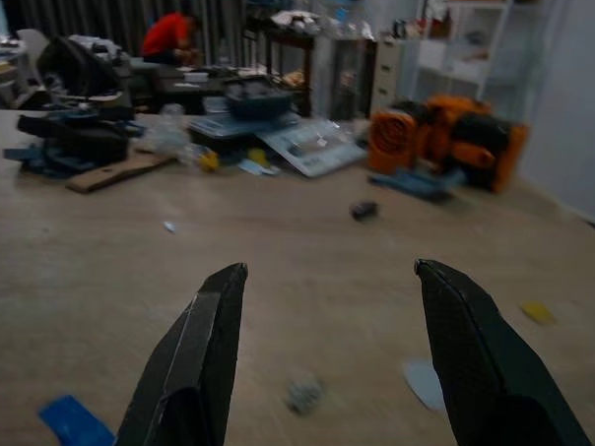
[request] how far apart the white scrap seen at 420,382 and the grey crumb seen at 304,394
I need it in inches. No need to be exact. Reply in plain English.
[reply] It comes to 3 inches.
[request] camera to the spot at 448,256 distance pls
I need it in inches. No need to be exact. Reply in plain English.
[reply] Around 14 inches.
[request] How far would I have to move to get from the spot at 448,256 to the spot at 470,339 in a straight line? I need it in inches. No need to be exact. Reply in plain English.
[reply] Somewhere around 12 inches.
